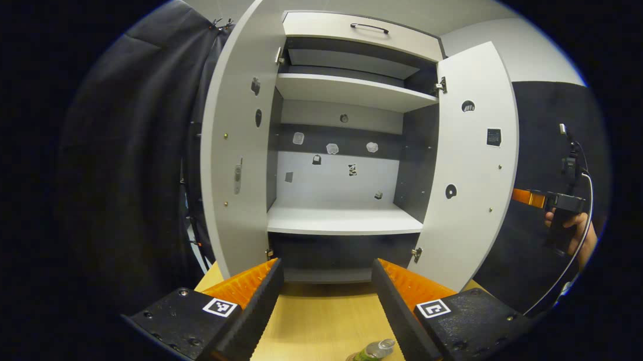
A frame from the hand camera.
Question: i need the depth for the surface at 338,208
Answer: 26.5 inches.

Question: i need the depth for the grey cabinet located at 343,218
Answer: 22.4 inches.

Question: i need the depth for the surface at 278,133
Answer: 25.9 inches.

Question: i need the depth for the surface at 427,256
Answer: 17.0 inches.

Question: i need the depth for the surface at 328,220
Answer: 21.5 inches.

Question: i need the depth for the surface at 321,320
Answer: 16.7 inches.

